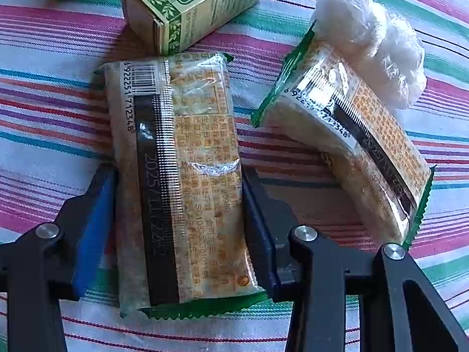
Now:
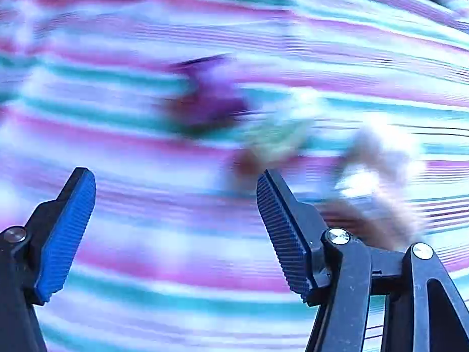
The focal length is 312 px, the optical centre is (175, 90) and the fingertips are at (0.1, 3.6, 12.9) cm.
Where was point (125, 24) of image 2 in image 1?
out of view
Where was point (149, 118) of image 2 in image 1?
out of view
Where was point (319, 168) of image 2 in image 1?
[258, 59]
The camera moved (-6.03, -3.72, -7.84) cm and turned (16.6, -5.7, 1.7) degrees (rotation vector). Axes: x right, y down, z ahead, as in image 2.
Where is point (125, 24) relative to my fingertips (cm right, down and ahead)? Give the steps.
In image 1: out of view, so can't triangulate
Depth by eye ≈ 33.0 cm
Right of the camera ≈ -5.5 cm
Down from the camera ≈ -7.2 cm
From the fingertips = (right, down, depth) - fingertips = (-5.5, -7.2, 33.0) - (0.1, 3.6, 12.9) = (-5.6, -10.8, 20.1) cm
Would closing now pinch that exact spot? no
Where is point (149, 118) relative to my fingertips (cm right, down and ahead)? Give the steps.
In image 1: out of view, so can't triangulate
Depth by eye ≈ 25.9 cm
Right of the camera = (x - centre x) · depth / focal length = (149 - 175) · 25.9 / 312 = -2.2 cm
Down from the camera = (y - centre y) · depth / focal length = (118 - 90) · 25.9 / 312 = 2.3 cm
From the fingertips = (right, down, depth) - fingertips = (-2.2, 2.3, 25.9) - (0.1, 3.6, 12.9) = (-2.3, -1.3, 13.0) cm
Would closing now pinch that exact spot? no
